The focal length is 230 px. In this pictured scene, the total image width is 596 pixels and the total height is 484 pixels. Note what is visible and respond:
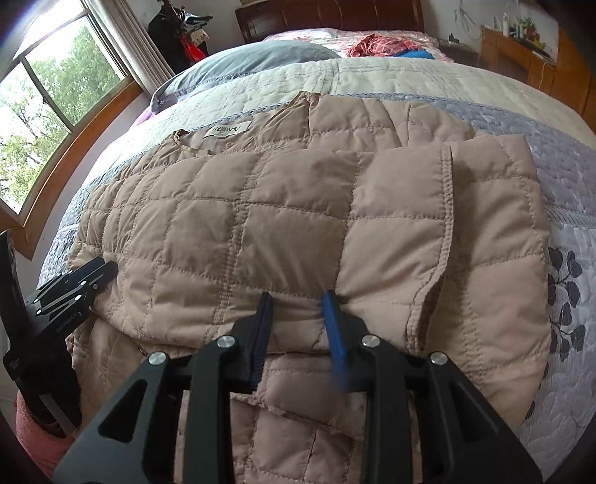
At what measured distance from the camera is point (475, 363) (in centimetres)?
7.0

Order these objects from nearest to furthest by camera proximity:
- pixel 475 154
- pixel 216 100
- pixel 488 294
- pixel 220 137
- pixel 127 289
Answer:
pixel 488 294 < pixel 475 154 < pixel 127 289 < pixel 220 137 < pixel 216 100

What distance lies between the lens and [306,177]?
12.4 cm

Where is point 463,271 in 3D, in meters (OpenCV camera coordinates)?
(0.084, 0.014, 0.094)

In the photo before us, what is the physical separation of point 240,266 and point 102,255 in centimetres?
19.8

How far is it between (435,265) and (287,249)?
68 mm

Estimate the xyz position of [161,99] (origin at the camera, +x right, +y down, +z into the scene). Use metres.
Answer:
(-0.554, -0.581, 0.661)

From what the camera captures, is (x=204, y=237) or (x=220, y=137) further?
(x=220, y=137)

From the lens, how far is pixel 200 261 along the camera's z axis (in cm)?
11.8

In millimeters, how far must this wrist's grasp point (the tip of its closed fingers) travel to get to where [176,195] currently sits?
116

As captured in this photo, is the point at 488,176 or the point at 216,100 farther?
the point at 216,100

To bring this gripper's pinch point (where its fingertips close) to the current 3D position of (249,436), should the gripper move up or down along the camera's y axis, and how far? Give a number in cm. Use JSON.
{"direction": "down", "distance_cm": 6.4}

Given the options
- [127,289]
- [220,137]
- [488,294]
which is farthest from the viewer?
[220,137]

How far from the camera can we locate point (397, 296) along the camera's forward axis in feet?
0.287

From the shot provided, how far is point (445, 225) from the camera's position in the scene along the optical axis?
0.279 ft

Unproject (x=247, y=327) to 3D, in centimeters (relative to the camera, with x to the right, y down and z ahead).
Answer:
(-2.1, 3.4, 8.6)

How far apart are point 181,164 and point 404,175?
0.169m

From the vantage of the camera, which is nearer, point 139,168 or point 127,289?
point 127,289

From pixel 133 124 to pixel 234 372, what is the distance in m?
1.154

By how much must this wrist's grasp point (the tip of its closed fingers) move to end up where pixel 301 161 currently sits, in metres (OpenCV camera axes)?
(0.001, -0.086, 0.002)

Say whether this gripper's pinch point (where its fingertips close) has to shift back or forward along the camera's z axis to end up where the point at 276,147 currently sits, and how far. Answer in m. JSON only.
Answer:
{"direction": "forward", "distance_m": 0.047}

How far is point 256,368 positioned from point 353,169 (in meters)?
0.110

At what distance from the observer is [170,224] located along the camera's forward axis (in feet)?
0.437

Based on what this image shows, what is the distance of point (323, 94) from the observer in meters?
0.240

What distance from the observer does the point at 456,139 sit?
13.0 cm

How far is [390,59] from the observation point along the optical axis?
27.4 cm
